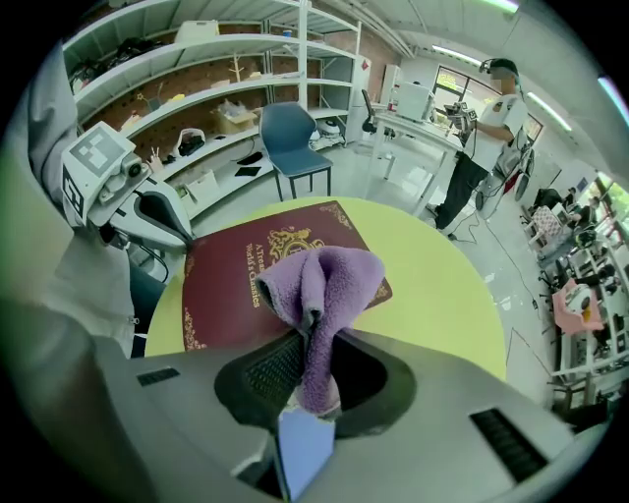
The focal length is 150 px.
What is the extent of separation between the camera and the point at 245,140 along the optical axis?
147.0 centimetres

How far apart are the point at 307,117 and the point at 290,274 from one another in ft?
4.699

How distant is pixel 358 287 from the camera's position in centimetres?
10.3

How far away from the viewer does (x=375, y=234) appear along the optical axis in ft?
0.799

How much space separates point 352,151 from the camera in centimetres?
212.7

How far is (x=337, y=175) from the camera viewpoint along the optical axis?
1.681 meters

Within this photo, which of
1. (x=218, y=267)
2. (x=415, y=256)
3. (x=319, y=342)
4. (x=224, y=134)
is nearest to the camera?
(x=319, y=342)

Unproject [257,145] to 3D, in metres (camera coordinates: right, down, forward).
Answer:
(-0.802, -1.424, 1.616)

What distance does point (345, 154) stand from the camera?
204.6cm

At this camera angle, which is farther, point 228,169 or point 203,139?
point 228,169

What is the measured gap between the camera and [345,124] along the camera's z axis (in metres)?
1.939

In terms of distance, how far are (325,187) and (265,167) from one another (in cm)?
68.4

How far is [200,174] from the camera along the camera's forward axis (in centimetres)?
106.6

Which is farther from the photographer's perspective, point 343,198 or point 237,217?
point 237,217

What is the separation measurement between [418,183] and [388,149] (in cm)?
121.9

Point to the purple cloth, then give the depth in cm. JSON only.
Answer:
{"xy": [319, 286], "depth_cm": 10.2}

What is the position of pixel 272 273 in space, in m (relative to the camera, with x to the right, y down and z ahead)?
(-0.032, 0.014, 0.100)

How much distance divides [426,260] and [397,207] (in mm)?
1451
